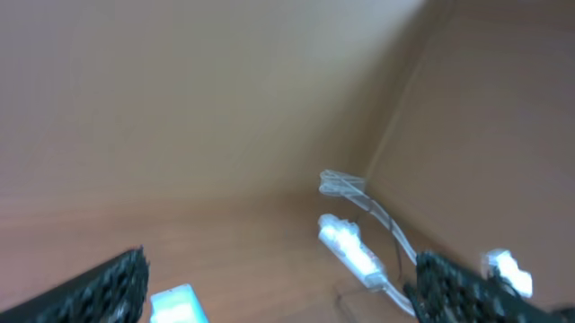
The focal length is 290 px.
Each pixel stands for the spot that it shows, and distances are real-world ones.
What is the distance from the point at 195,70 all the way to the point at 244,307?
479mm

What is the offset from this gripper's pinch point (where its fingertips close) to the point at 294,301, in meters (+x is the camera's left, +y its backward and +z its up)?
(-0.013, -0.472, -0.239)

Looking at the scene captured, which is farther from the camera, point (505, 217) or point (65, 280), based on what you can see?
point (505, 217)

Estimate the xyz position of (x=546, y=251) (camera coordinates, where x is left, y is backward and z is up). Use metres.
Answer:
(-0.648, -0.721, -0.223)

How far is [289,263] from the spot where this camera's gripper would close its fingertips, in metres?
0.600

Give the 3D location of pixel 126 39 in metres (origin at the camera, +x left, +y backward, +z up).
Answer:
(0.289, -0.515, 0.221)

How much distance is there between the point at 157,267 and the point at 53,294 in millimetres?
551

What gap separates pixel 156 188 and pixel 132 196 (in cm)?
5.4

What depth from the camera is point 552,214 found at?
713 mm

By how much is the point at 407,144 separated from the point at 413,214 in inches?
9.68

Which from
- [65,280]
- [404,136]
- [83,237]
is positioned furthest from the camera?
[404,136]

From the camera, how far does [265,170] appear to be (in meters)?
0.865

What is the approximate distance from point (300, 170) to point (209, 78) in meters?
0.434

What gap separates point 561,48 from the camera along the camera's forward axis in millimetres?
715

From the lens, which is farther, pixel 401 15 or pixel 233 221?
pixel 401 15

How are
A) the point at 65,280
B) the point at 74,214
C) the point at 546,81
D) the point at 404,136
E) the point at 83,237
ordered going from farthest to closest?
the point at 404,136, the point at 546,81, the point at 74,214, the point at 83,237, the point at 65,280

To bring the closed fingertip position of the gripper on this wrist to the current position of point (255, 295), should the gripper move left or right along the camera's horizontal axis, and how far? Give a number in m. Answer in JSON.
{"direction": "left", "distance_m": 0.061}

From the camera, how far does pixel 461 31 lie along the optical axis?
896 millimetres

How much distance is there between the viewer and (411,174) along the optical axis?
1018 millimetres

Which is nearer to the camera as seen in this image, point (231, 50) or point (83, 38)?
point (83, 38)

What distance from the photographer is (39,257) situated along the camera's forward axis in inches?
19.56

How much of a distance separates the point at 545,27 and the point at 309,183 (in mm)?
771

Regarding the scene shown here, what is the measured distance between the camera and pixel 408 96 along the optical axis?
1.023m

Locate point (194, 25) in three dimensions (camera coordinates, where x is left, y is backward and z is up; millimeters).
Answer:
(183, -568, 269)

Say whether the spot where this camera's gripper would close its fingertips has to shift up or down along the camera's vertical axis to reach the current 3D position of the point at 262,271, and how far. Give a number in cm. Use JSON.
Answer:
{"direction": "down", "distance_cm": 19.8}

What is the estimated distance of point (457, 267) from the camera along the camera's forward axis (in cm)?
7.8

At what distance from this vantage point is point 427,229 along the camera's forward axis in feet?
3.182
